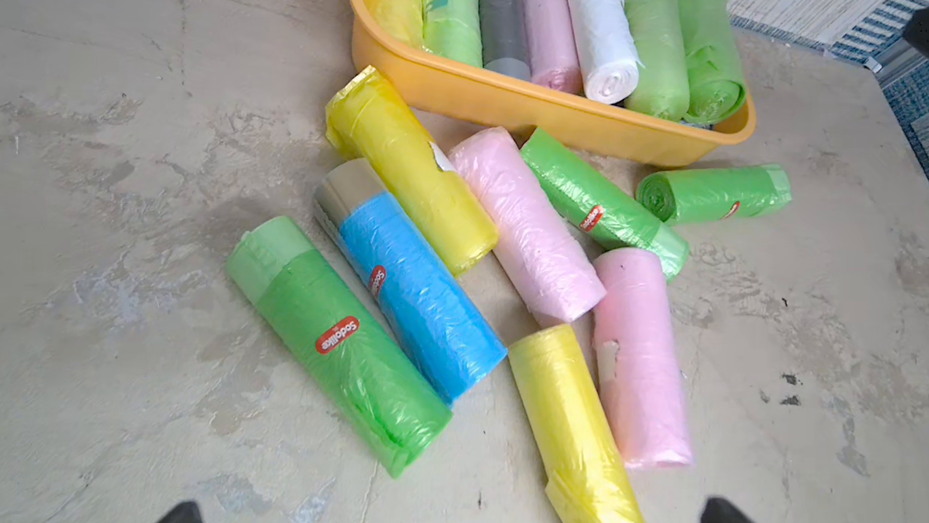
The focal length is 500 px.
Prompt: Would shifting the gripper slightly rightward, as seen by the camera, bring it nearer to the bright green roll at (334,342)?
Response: no

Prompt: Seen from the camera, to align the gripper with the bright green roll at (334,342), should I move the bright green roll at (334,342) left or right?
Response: right

